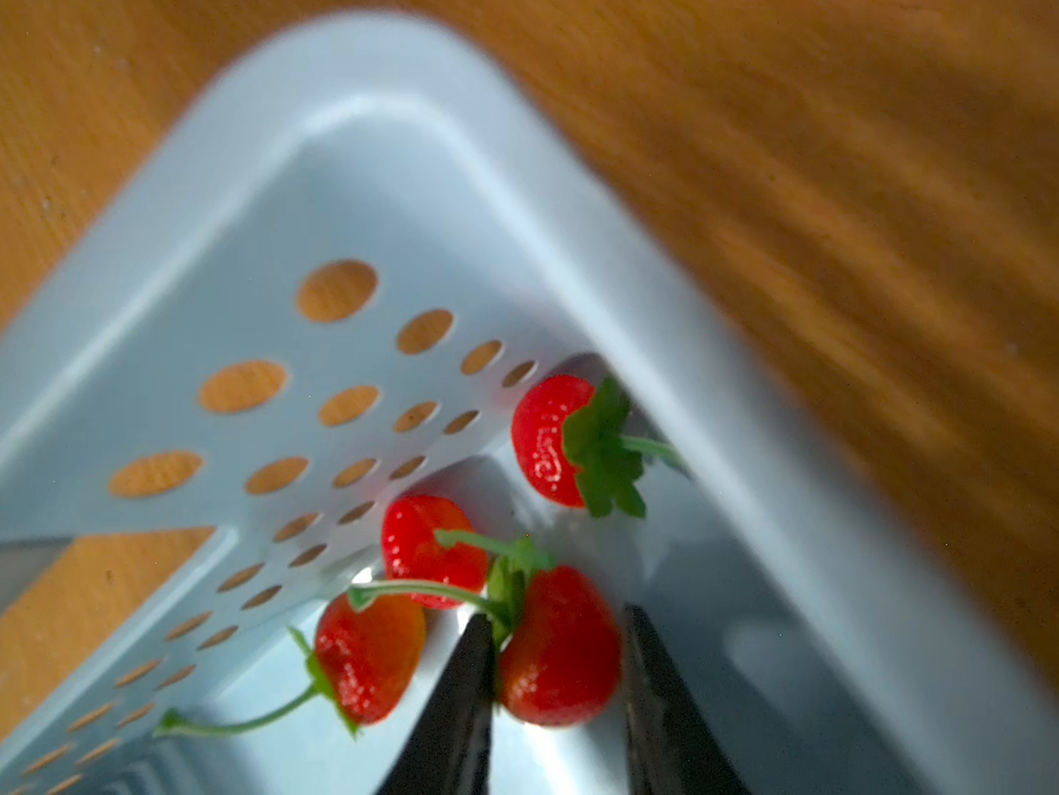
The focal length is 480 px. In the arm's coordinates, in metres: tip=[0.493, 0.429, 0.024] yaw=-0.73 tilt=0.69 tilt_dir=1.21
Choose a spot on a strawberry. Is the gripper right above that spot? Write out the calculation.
Strawberry: pixel (419, 559)
Spot straight below the gripper: (540, 638)
Offset right in the image ~ -0.024 m
Offset up in the image ~ 0.013 m
Image right, in the arm's axes = (cos(yaw), sin(yaw)) = (cos(-0.73), sin(-0.73)) = (0.745, -0.667)
Image up, in the arm's axes = (-sin(yaw), cos(yaw)) = (0.667, 0.745)
Move = offset right * image right + offset up * image up = -0.024 * (0.745, -0.667) + 0.013 * (0.667, 0.745) = (-0.009, 0.026) m
Target = tip + move = (0.493, 0.429) + (-0.009, 0.026) = (0.484, 0.455) m
Length of the move = sqrt((-0.009)**2 + 0.026**2) = 0.028 m
Lined up (within 0.02 m)? 0.028 >= 0.02, so no
